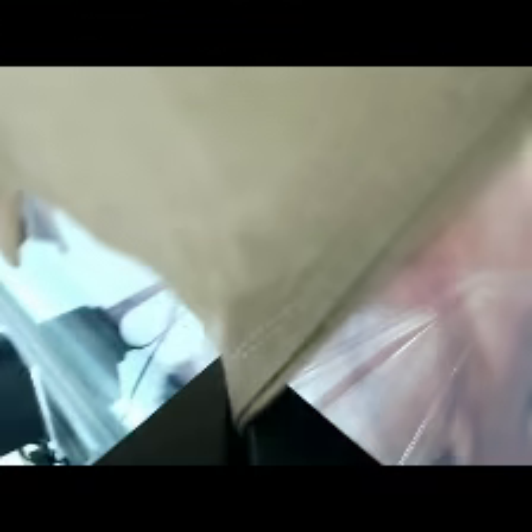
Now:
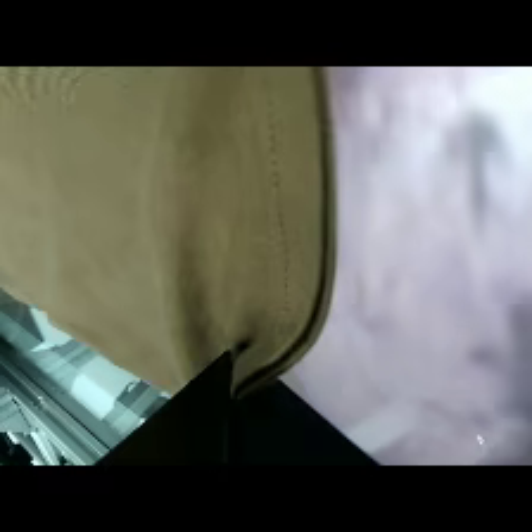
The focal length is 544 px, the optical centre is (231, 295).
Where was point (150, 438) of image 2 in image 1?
on the gripper
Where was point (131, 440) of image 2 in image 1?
on the gripper
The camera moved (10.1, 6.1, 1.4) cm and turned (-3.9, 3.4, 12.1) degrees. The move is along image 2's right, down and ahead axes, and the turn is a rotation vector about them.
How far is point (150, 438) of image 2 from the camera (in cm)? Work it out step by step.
In image 1: it moves with the camera, so can't triangulate
Depth by eye ≈ 13.2 cm
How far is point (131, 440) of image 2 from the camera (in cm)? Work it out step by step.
In image 1: it moves with the camera, so can't triangulate
Depth by eye ≈ 13.1 cm
